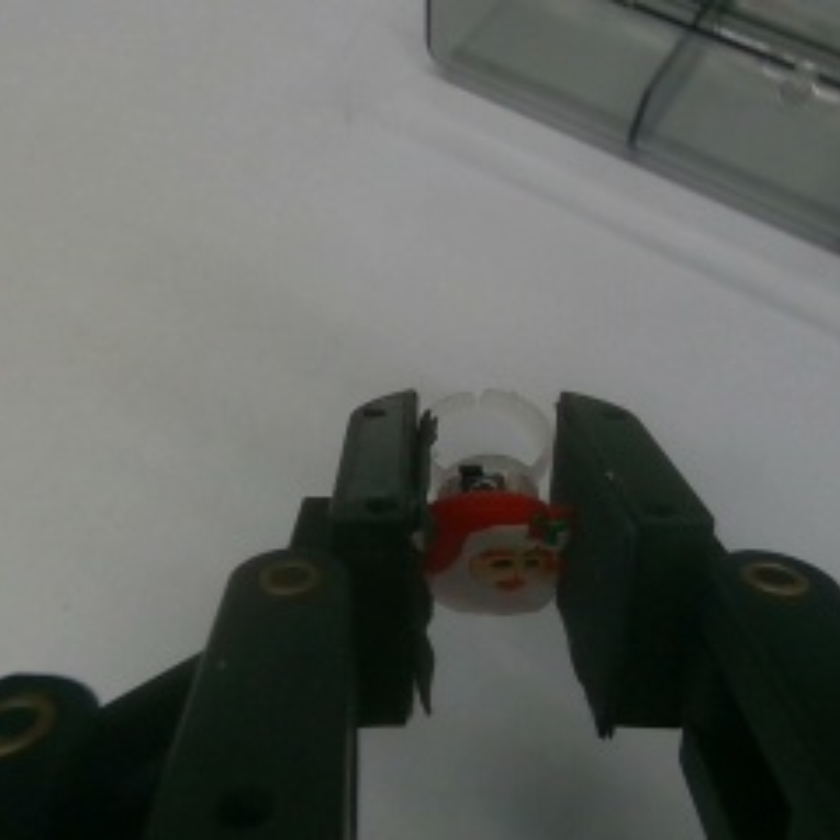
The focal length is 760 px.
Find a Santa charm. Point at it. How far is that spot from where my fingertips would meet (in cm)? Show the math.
Where the fingertips would meet: at (472, 463), depth ≈ 11.2 cm
Santa charm: at (498, 533), depth ≈ 8.7 cm
Ahead = object depth - fingertip depth = 8.7 - 11.2 = -2.5 cm
Right of the fingertips ≈ 0.1 cm
Down from the fingertips ≈ 0.7 cm
Straight-line distance = √(ahead² + right² + down²) = √((-2.5)² + 0.1² + 0.7²) = 2.6 cm
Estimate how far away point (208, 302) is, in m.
0.183
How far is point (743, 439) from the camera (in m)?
0.170
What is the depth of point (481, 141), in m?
0.207
